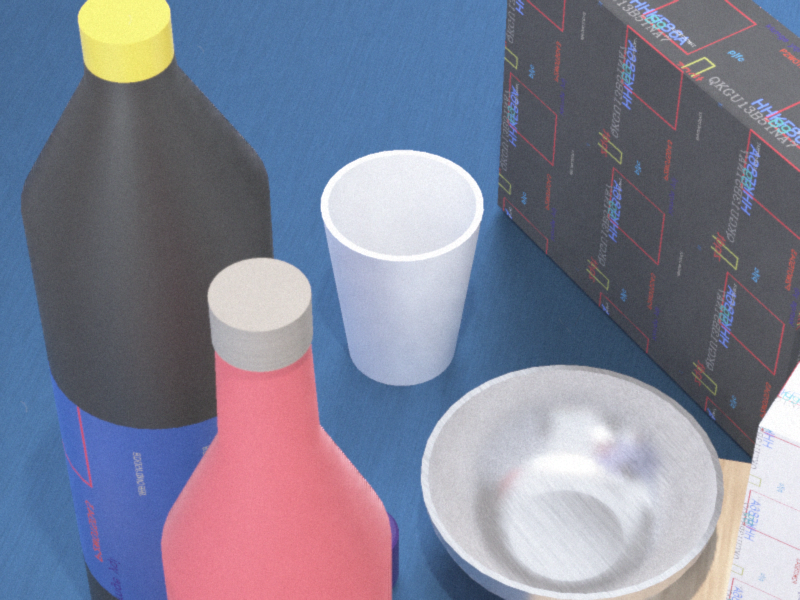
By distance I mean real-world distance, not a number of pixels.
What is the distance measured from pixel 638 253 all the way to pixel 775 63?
0.128 metres

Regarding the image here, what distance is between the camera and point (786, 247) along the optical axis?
2.768ft

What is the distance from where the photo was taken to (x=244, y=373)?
595 millimetres

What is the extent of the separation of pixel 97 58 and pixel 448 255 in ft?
0.899

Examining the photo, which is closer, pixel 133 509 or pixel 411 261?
pixel 133 509

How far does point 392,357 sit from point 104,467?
0.215 metres

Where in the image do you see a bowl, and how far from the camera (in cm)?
(571, 485), 92.0 cm

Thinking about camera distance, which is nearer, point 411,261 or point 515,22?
point 411,261

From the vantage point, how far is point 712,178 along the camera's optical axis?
34.28 inches

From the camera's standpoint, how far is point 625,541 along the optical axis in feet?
2.945

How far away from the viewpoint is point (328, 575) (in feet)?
2.114

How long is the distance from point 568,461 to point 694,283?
0.099 m

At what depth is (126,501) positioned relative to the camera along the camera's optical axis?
781 millimetres

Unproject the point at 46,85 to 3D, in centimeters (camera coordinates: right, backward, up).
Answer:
(-19.6, -112.7, 11.9)

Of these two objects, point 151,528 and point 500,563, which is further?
point 500,563

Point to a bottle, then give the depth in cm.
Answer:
(136, 281), 69.2 cm

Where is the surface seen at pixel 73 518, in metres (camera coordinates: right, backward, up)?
(-0.147, -0.914, -0.098)

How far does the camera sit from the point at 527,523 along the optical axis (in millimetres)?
905

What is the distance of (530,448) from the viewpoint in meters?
0.924
